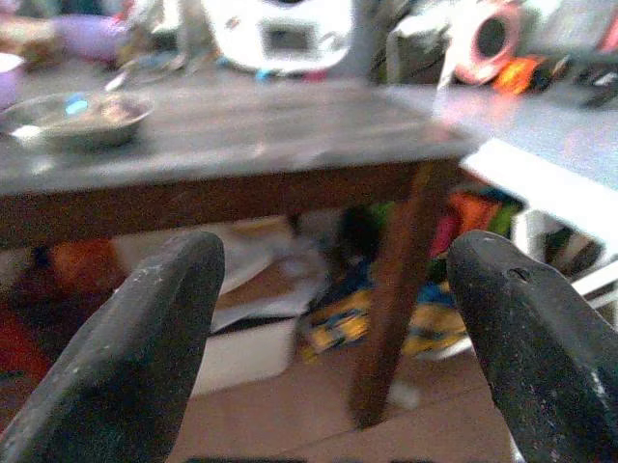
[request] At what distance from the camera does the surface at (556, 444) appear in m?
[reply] 0.062 meters.
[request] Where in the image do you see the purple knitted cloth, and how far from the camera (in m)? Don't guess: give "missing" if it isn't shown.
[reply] missing
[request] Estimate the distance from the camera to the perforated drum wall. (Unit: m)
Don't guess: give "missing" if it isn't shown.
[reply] missing
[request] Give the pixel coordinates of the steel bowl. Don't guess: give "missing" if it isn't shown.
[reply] (76, 113)
